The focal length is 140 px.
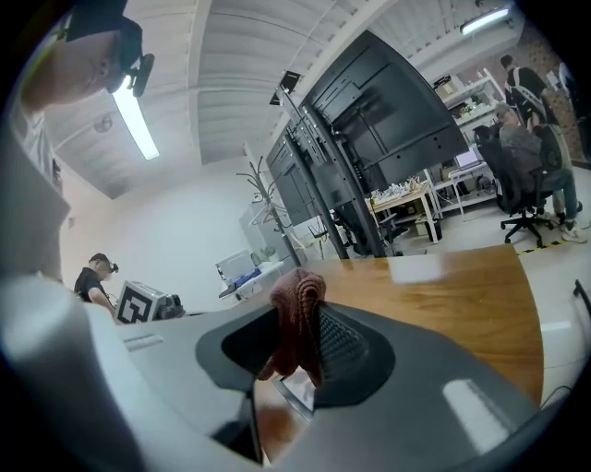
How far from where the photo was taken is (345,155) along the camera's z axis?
0.551 m

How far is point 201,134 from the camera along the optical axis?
1567mm

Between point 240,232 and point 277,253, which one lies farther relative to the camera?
point 240,232

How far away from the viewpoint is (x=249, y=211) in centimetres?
169.3

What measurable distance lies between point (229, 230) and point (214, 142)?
5.053 feet

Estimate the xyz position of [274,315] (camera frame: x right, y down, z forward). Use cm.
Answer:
(-1.6, 5.8, 9.1)

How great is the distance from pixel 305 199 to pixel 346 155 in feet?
1.406

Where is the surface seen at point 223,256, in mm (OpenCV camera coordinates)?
(-1112, 329, 1970)

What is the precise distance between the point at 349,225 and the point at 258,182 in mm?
1129

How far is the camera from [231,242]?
6.775ft

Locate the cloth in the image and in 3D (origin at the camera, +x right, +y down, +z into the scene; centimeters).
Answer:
[295,318], at (-0.1, 6.2, 9.4)

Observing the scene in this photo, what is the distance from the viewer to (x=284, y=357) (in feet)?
0.289

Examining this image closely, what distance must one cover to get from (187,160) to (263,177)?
4.710 ft

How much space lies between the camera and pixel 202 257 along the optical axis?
1833 millimetres

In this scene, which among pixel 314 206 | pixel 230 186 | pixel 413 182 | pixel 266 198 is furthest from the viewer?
pixel 230 186

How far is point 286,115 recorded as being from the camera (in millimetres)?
1836

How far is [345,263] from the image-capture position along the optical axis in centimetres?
63.2

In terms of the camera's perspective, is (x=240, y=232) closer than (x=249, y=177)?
Yes
